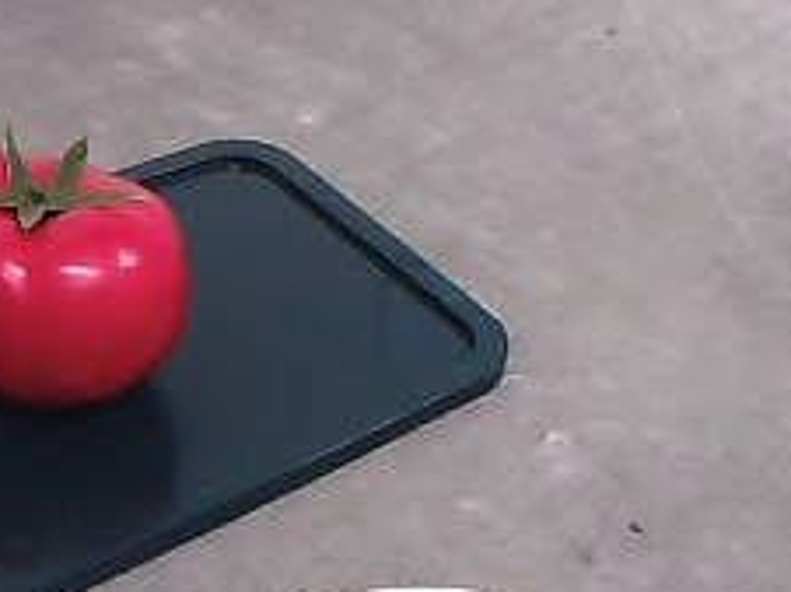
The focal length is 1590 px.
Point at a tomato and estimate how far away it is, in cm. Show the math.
Pixel: (50, 285)
Edges: (45, 155), (45, 404)
Size in pixels = 404 - 155 = 249 px
Real size: about 7.8 cm
Distance from the camera = focal length * real size / size in pixels = 1590 * 7.8 / 249 = 49.8 cm
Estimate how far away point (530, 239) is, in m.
0.641
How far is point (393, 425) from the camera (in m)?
0.530
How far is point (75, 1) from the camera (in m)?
0.705
